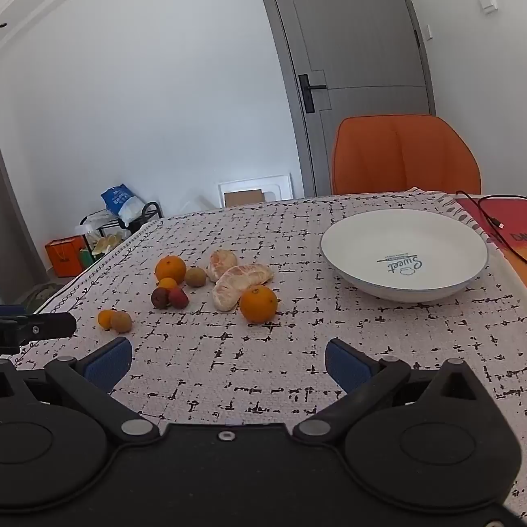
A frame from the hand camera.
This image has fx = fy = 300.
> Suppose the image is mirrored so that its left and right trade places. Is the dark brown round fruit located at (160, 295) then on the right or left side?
Right
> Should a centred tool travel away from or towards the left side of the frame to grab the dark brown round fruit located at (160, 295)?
Towards
